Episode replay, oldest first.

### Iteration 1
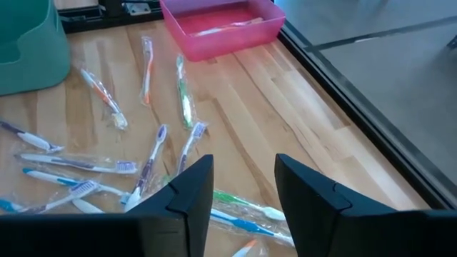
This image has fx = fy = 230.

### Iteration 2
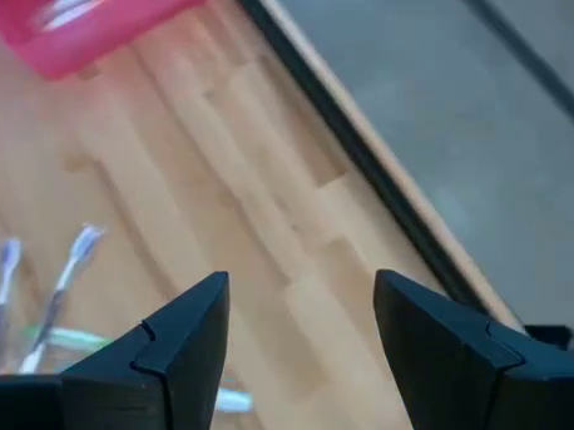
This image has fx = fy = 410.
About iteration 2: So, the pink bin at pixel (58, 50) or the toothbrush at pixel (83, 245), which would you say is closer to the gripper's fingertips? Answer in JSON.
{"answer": "toothbrush"}
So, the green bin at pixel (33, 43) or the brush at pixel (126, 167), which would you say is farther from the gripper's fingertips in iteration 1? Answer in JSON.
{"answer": "green bin"}
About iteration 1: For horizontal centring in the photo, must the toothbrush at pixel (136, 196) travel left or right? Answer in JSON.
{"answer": "right"}
